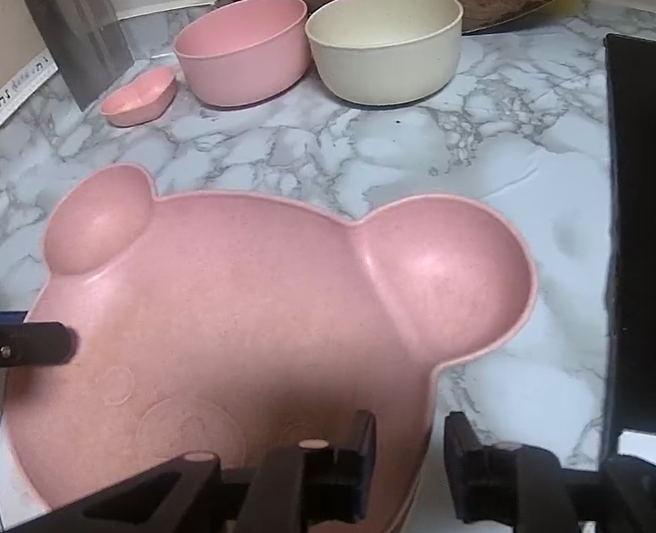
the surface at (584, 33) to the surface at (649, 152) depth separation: 0.119 m
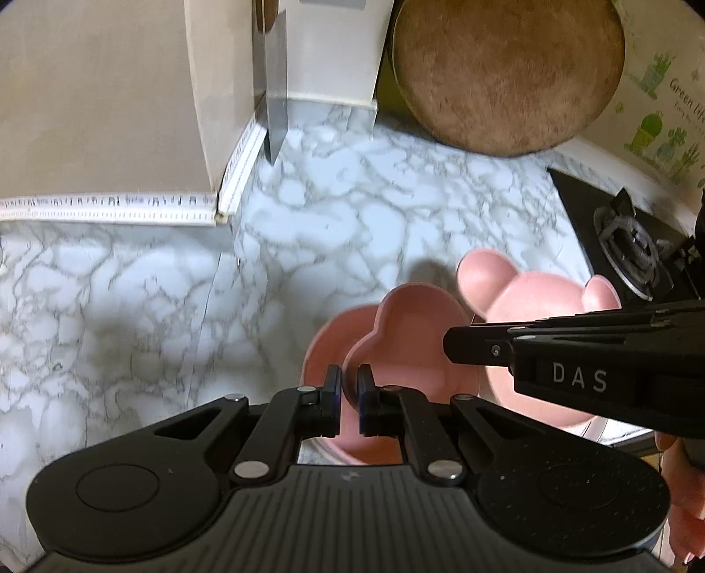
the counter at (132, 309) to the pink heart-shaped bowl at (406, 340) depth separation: 0.110 m
